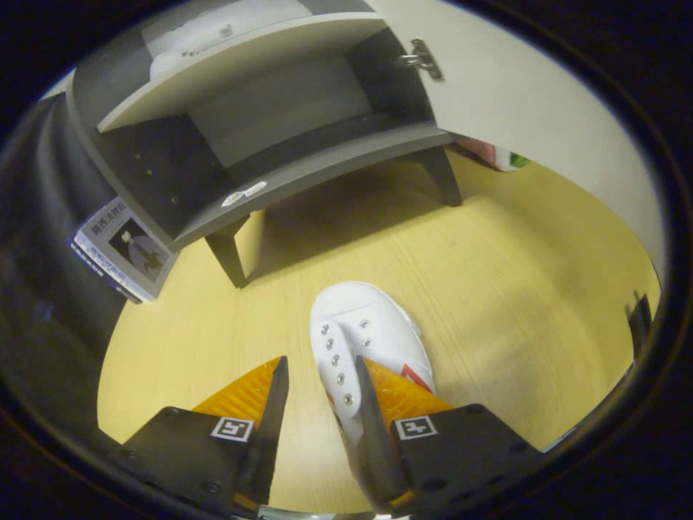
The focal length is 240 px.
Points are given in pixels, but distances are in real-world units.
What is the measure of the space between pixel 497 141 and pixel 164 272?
652mm

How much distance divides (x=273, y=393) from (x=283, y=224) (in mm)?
331

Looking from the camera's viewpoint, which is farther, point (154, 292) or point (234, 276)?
point (154, 292)

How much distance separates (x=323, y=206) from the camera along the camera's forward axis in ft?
1.263

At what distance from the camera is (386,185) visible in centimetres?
37.3

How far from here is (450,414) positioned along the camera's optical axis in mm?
66

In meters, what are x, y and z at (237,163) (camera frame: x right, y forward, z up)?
(-0.226, 0.425, 0.238)

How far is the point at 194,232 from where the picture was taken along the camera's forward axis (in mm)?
213

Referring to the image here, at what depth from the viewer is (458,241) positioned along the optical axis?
0.826ft

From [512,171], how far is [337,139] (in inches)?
11.98

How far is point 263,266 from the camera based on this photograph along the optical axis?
1.065 feet

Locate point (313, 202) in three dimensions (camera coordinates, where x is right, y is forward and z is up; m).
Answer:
(-0.056, 0.403, 0.116)

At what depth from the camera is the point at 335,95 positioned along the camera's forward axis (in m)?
0.387

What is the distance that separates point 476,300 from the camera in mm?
199

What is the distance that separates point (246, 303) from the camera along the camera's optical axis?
283 mm

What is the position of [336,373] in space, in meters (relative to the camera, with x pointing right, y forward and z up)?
(-0.005, 0.138, -0.084)

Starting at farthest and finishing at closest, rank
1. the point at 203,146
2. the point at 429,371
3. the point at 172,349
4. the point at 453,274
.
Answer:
1. the point at 203,146
2. the point at 172,349
3. the point at 453,274
4. the point at 429,371

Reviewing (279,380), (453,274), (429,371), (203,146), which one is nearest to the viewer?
(279,380)

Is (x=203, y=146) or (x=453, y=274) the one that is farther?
(x=203, y=146)

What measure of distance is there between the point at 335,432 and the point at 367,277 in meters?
0.183

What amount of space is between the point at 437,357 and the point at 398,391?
0.092 metres

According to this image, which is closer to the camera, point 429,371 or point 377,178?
point 429,371

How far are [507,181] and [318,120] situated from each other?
0.393 meters
